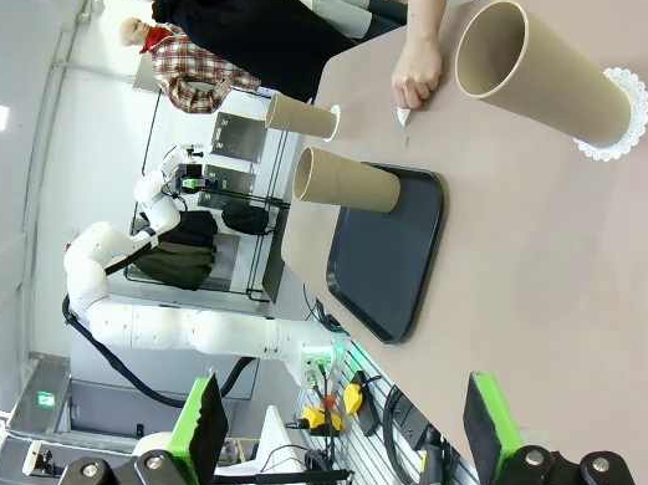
| viewer distance to the spot at (566, 442) | 13.6 in |
| the spot at (384, 460)/the spot at (88, 295) closer to camera | the spot at (384, 460) |
| the spot at (508, 218) distance to camera | 18.9 in |
| farther target (the spot at (254, 205), the spot at (309, 476)) | the spot at (254, 205) |
| depth reading for the spot at (154, 356) | 164.7 in |
| point-to-point distance the spot at (254, 205)–the spot at (566, 442) | 165.5 in |
| 3D dist the spot at (384, 460) to the spot at (154, 356) | 151.2 in |
